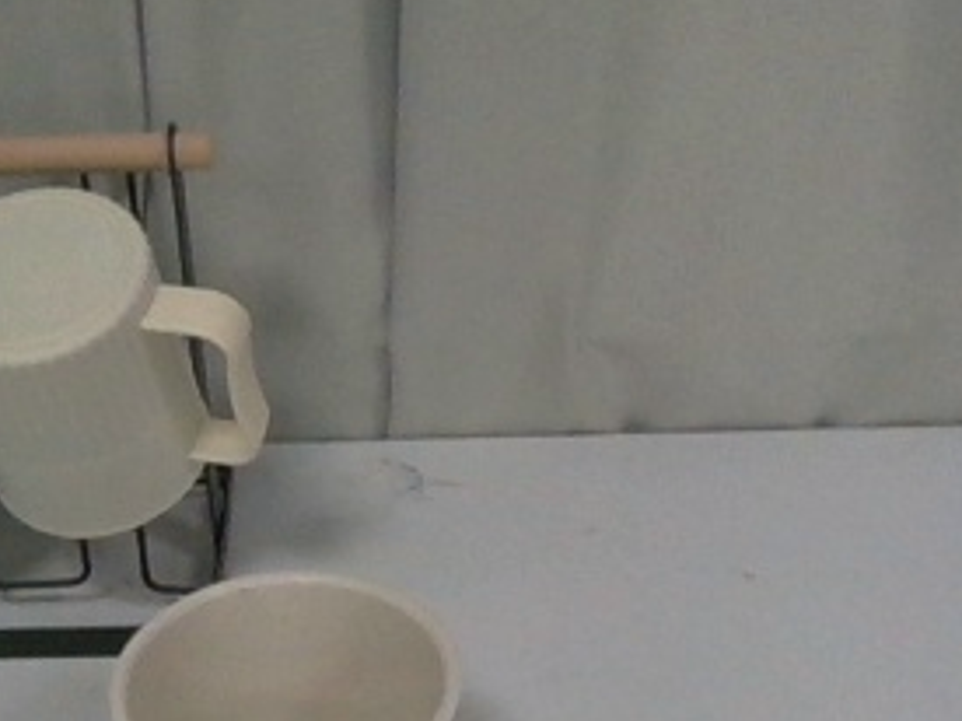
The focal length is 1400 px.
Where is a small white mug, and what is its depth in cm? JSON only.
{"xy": [50, 316], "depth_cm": 42.4}
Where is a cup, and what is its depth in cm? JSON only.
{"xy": [285, 701], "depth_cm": 43.3}
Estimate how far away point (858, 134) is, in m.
0.554
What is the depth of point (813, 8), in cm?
52.4
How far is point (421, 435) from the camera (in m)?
0.653
